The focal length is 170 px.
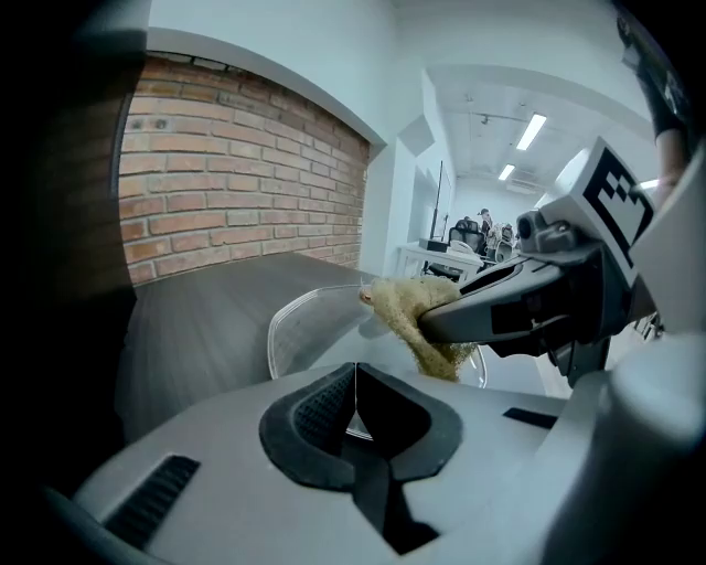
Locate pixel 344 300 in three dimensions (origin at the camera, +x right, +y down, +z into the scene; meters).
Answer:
(-0.021, 0.042, 0.329)

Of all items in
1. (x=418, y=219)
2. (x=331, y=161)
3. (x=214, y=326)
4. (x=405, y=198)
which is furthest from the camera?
(x=418, y=219)

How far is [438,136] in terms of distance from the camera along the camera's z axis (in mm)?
1876

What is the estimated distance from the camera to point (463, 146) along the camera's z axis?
277.6cm

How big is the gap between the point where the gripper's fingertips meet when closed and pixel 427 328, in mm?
50

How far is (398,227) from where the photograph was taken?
1171mm

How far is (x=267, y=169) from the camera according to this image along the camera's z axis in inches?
19.95

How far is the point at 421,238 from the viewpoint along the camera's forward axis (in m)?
1.22

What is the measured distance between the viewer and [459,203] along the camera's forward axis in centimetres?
433.3

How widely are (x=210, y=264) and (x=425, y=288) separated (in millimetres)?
616

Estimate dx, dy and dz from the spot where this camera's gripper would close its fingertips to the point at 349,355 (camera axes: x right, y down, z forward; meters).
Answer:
(-0.015, 0.041, 0.085)

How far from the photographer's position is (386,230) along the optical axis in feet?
3.45

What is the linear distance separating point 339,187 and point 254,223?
0.52 m

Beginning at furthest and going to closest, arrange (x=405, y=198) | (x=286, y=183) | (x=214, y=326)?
1. (x=405, y=198)
2. (x=286, y=183)
3. (x=214, y=326)

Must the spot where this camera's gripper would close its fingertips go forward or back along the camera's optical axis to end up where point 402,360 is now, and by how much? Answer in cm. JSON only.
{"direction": "forward", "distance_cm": 8.2}

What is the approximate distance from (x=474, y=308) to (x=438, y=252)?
1163 millimetres

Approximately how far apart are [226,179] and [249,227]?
185mm

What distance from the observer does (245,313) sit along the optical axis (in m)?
0.25

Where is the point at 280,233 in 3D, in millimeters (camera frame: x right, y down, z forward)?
(-308, -193, 642)

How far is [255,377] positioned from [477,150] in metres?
5.03

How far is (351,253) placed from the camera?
43.75 inches

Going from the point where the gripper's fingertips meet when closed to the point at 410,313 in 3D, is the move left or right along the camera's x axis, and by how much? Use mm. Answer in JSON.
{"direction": "right", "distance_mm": 33}

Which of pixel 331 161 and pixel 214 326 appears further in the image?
pixel 331 161

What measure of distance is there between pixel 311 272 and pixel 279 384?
16.64 inches

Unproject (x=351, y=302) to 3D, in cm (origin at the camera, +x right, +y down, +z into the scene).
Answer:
(-0.7, 4.5, 32.1)

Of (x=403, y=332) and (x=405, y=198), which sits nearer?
(x=403, y=332)
